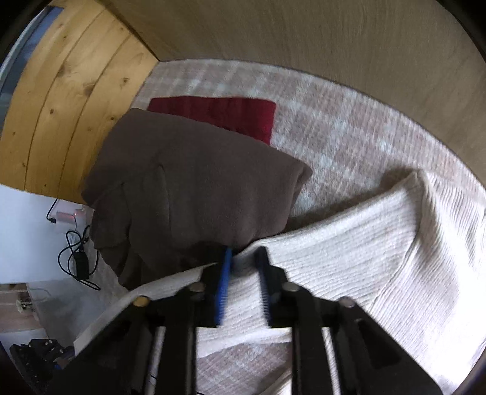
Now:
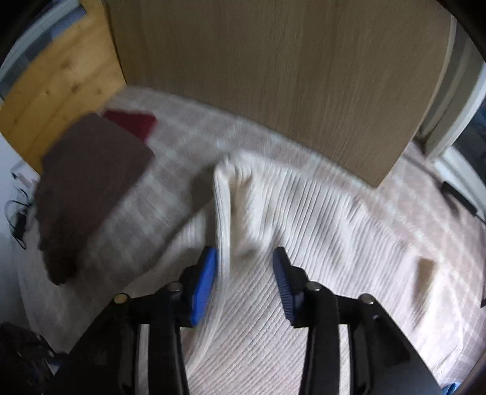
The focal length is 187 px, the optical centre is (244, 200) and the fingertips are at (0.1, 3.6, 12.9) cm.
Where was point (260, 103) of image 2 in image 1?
[426, 99]
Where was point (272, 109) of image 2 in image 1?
[437, 110]
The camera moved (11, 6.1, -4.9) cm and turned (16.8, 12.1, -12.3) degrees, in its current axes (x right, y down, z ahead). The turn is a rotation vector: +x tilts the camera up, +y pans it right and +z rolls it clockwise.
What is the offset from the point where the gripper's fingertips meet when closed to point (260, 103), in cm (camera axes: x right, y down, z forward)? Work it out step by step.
Match in image 1: (426, 99)
Lens distortion: too large to triangulate
Estimated depth ≈ 15.3 cm
Right of the camera ≈ 1.5 cm
Down from the camera ≈ -8.8 cm
Offset = (right, down, depth) - fingertips = (1.5, -8.8, 15.3) - (0.1, 3.6, 12.9) = (1.4, -12.4, 2.4) cm
Between the fingers? no
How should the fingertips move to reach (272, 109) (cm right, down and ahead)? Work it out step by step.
Match in image 1: (437, 110)
Lens distortion: too large to triangulate
Estimated depth ≈ 15.2 cm
Right of the camera ≈ 2.5 cm
Down from the camera ≈ -8.2 cm
Offset = (right, down, depth) - fingertips = (2.5, -8.2, 15.2) - (0.1, 3.6, 12.9) = (2.4, -11.8, 2.3) cm
Between the fingers? no
